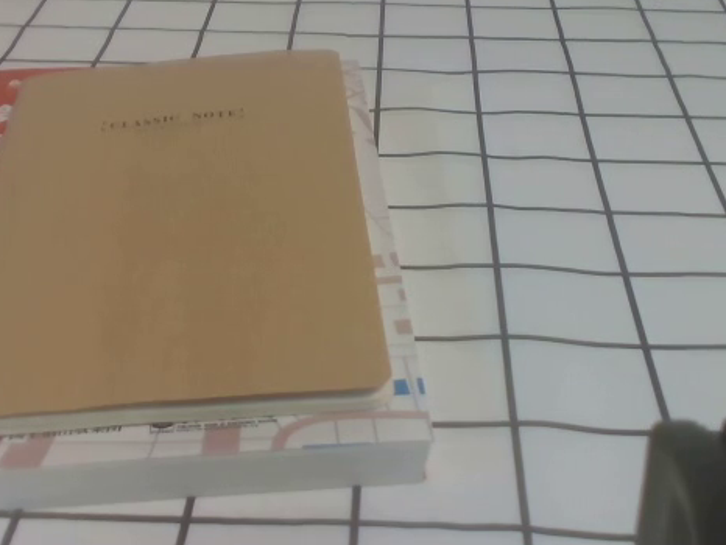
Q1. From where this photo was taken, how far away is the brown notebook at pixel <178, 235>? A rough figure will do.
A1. 33 centimetres.

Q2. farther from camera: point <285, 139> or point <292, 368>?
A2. Point <285, 139>.

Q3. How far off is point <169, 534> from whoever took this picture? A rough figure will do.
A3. 26 centimetres.

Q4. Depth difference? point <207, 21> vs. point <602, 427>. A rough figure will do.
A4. 24 centimetres.

